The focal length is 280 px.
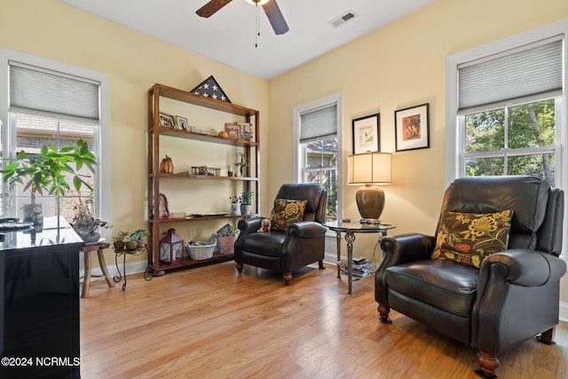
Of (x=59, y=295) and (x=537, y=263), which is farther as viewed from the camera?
(x=537, y=263)

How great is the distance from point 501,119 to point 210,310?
2.97 metres

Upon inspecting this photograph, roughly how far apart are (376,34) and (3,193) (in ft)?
13.4

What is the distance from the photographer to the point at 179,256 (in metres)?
3.45

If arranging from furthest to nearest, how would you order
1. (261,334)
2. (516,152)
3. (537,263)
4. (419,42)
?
(419,42)
(516,152)
(261,334)
(537,263)

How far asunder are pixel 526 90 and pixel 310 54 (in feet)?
8.06

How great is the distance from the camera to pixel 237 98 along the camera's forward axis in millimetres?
4277

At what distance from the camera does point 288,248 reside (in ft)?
9.25

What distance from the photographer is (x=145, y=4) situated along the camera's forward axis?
2.82 metres

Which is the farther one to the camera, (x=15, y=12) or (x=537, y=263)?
(x=15, y=12)

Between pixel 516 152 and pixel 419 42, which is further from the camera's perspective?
pixel 419 42

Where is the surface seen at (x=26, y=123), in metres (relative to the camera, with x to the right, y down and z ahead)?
(-2.48, -0.63, 2.70)

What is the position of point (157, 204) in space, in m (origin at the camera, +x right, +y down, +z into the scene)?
(-1.42, 0.17, 3.14)

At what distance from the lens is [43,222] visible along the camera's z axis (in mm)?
1790

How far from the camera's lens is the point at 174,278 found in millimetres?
3078

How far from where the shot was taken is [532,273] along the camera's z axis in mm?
1474

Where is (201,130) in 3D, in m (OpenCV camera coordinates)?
(-1.10, -0.80, 3.75)

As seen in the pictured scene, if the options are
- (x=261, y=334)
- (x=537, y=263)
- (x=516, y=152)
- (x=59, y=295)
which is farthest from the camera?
(x=516, y=152)

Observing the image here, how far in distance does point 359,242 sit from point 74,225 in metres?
2.99

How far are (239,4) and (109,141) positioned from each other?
6.55ft

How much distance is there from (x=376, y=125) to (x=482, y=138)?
1034mm

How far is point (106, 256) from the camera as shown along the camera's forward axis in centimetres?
309

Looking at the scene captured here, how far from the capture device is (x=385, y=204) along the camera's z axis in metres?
3.16
